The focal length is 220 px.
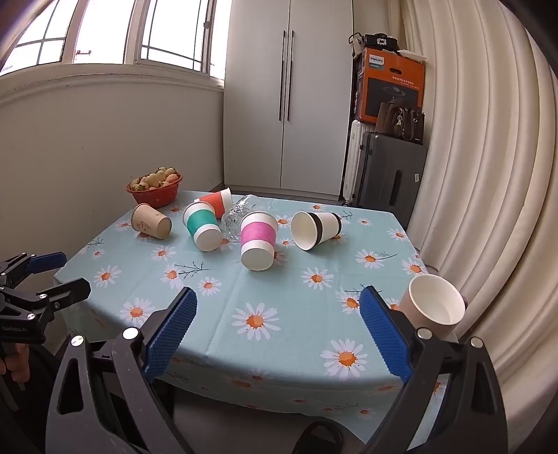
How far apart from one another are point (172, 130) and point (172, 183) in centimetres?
72.5

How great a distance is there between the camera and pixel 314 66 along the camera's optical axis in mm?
1237

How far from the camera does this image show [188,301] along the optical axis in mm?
98

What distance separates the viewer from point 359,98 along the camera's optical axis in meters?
1.18

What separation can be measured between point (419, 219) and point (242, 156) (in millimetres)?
1419

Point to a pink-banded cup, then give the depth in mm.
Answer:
[258,241], 350 mm

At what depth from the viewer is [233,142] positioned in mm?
1655

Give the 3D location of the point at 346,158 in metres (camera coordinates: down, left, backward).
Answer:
(-0.591, -0.556, -1.571)

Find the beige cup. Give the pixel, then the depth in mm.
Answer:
(432,307), 238 mm

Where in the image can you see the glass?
[239,217]

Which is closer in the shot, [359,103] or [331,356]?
[331,356]

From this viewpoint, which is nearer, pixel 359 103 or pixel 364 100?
pixel 364 100

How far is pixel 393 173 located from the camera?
107.7 centimetres

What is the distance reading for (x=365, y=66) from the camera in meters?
0.96

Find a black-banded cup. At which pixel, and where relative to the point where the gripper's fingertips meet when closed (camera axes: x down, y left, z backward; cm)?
(316,230), offset (-4.0, -7.2, -26.2)

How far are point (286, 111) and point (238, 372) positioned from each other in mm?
1662

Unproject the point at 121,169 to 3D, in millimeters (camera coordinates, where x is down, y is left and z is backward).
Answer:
(-276, 682, -731)

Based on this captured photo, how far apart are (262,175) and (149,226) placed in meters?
1.45

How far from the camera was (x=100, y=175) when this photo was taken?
622mm

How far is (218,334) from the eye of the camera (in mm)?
255

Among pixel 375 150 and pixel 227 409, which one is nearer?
pixel 227 409
